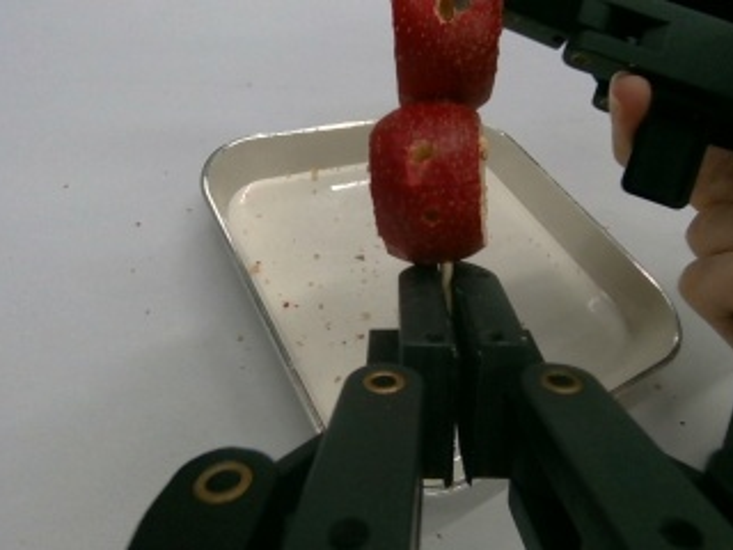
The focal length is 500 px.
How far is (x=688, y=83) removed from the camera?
109 mm

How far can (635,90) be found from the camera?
11.8cm

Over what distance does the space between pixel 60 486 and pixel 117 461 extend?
1.3cm

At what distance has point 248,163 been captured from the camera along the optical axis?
7.95 inches

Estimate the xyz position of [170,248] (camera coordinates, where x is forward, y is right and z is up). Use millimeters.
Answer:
(180, -69, 9)

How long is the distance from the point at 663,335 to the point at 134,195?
20.8 cm

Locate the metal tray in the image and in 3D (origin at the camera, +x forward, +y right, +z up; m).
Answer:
(253, 161), at (0.203, -0.045, 0.046)

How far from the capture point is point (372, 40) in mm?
323

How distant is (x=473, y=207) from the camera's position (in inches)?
3.30

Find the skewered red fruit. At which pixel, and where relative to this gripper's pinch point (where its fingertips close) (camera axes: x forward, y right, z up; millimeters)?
[427,186], offset (-31, -5, 22)

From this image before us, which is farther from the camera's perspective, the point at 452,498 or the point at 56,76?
the point at 56,76

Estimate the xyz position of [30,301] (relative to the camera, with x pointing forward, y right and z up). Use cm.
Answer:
(15.7, -10.3, -0.8)

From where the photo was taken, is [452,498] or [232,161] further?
[232,161]

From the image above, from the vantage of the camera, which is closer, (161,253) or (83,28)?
(161,253)

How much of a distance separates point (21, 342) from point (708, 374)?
0.244 metres

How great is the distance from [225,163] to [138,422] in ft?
0.326

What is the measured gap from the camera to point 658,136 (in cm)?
12.0

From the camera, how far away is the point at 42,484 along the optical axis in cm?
12.5

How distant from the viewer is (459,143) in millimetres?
81
